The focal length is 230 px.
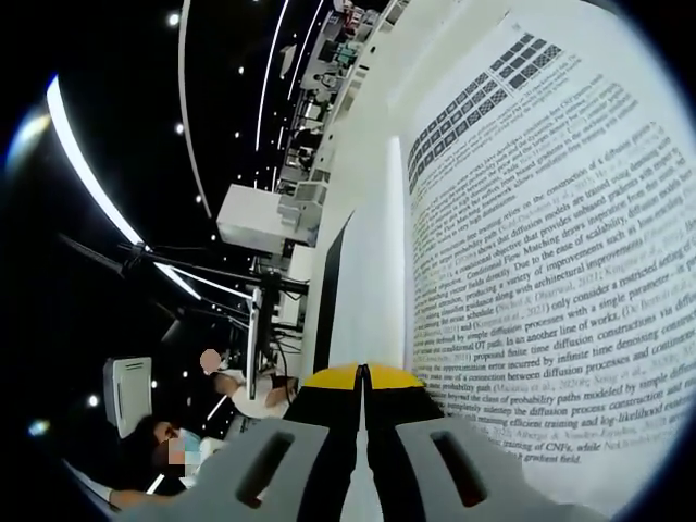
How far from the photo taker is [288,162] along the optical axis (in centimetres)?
487.0

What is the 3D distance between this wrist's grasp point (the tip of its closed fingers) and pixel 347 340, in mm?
86

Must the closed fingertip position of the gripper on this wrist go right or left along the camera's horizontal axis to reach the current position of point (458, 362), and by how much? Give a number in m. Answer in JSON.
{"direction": "right", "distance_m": 0.033}

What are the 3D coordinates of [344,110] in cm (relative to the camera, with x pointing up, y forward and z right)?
(183.0, 225.4, -15.5)

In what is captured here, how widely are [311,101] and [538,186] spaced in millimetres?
6138

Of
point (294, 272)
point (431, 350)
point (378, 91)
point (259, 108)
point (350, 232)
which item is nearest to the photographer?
point (431, 350)

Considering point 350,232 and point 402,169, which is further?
point 350,232

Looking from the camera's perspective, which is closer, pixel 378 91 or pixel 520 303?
pixel 520 303

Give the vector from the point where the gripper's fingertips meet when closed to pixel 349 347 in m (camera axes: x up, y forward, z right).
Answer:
(-0.012, 0.073, -0.011)

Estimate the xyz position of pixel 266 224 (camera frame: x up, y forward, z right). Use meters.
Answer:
(0.796, 4.132, -1.737)

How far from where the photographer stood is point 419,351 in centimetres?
9.7

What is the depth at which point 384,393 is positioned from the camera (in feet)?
0.263

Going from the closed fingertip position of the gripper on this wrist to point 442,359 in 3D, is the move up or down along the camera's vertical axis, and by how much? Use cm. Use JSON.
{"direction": "up", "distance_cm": 2.5}

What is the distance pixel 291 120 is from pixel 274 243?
3.238 meters

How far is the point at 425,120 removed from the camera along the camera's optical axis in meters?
0.131

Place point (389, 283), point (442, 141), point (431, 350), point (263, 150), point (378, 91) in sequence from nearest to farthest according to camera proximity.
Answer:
point (431, 350) → point (442, 141) → point (389, 283) → point (378, 91) → point (263, 150)

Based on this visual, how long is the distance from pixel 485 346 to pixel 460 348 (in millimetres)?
12

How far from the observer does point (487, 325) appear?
0.065 meters

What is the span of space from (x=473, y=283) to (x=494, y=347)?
0.082ft

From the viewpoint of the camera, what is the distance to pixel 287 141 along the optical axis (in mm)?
4982

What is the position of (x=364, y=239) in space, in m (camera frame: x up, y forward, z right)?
(0.026, 0.224, 0.007)

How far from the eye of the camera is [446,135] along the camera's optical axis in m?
0.106

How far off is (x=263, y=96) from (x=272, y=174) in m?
2.042

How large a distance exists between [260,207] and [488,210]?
473.2 centimetres

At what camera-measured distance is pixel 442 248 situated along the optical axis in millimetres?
98

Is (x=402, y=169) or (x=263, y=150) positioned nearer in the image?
(x=402, y=169)

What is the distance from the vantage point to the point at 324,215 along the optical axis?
2.069 ft
